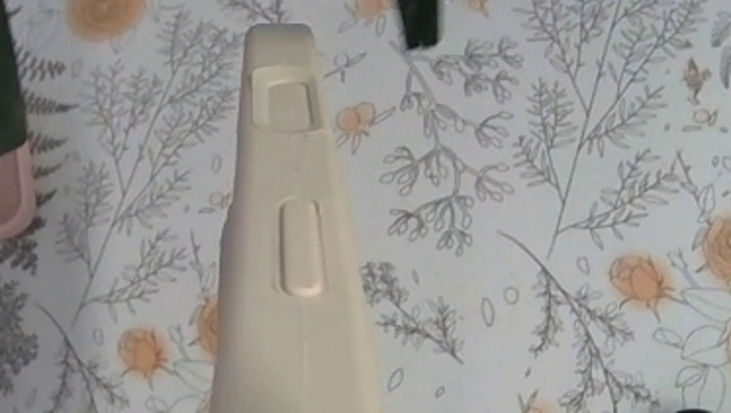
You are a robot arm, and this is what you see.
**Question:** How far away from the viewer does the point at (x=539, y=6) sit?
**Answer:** 38.3 cm

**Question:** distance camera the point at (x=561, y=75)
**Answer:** 37.3 cm

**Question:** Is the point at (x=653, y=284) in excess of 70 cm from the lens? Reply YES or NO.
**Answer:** NO

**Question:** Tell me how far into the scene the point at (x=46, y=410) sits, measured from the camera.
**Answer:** 34.9 cm

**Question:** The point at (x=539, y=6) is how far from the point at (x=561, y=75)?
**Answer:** 3.4 cm

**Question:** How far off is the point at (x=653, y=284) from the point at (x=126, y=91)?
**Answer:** 24.3 cm

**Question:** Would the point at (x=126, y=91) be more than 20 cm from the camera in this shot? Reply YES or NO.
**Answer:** YES

